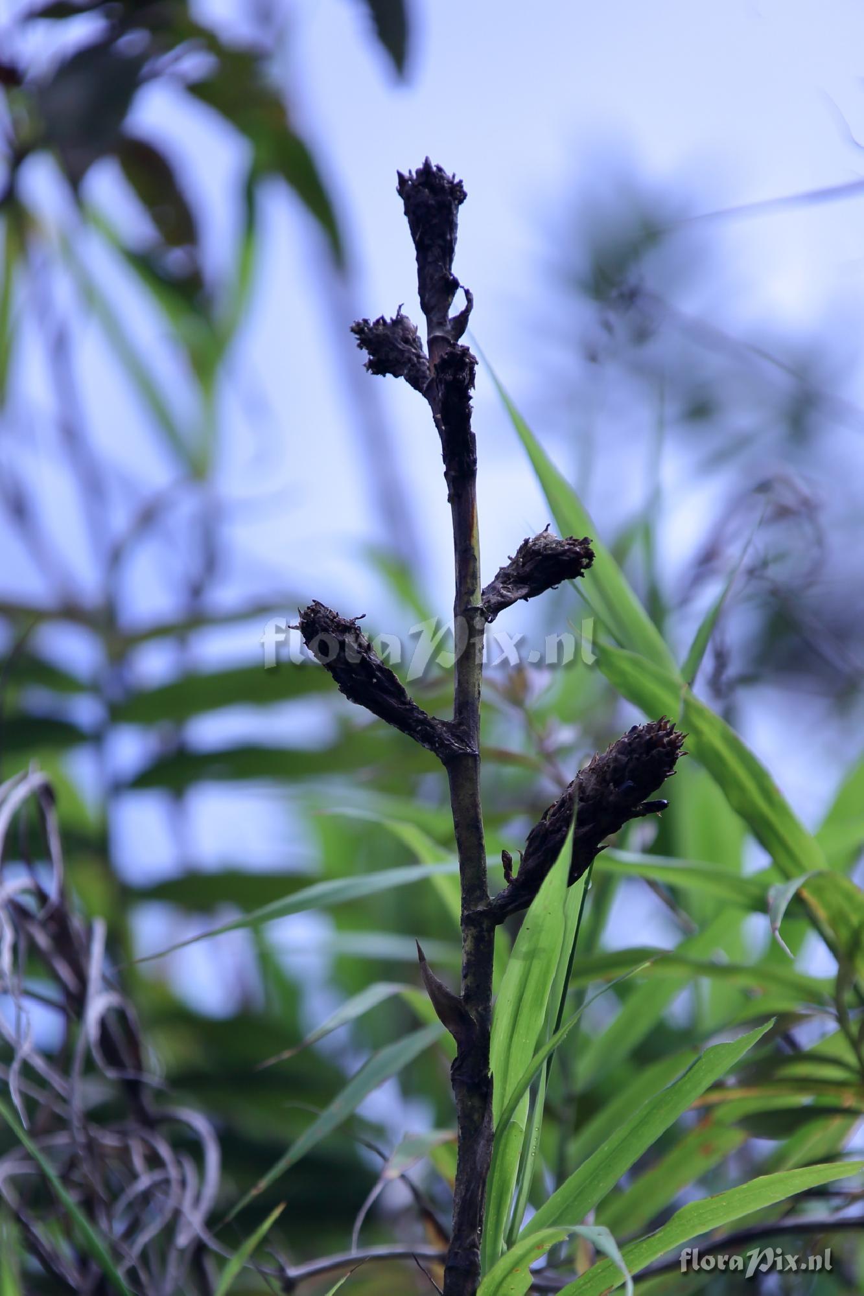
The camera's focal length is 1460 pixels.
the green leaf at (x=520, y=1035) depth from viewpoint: 0.492 m
